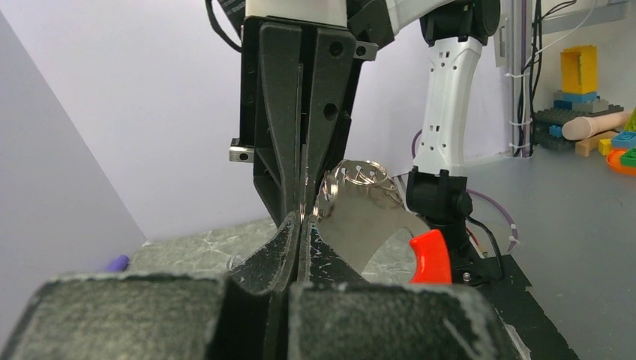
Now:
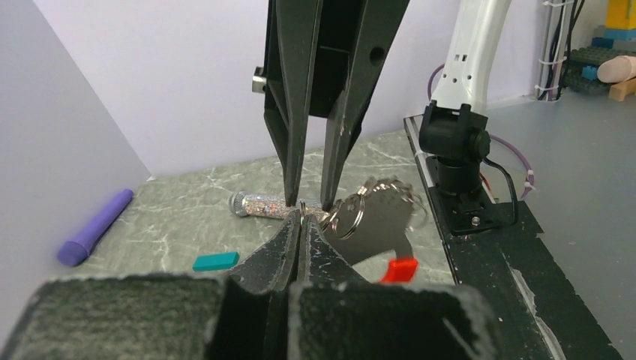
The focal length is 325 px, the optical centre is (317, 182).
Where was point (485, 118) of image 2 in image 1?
[465, 179]
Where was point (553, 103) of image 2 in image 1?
[528, 159]
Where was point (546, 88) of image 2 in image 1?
[519, 145]
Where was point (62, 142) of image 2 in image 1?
[63, 211]
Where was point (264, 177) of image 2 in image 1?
[260, 239]
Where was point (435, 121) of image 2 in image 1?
[419, 184]
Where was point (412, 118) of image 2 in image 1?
[399, 176]
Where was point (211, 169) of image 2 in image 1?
[208, 232]
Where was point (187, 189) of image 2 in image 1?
[183, 253]
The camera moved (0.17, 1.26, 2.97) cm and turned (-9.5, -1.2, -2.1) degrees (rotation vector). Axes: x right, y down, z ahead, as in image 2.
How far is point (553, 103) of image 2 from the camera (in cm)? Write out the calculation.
Match in image 1: (528, 159)
Lens distortion: small
Without the rotation = (528, 159) rotated by (9.5, 1.2, 2.1) degrees = (545, 111)
Shift in x = 545 - 553 = -8 px, too small to triangulate
Estimated depth ≈ 66.3 cm
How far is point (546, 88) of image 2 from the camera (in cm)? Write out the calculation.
Match in image 1: (519, 145)
Lens distortion: small
Without the rotation = (519, 145) rotated by (9.5, 1.2, 2.1) degrees = (538, 96)
Shift in x = 538 - 546 = -8 px, too small to triangulate
Estimated depth ≈ 67.7 cm
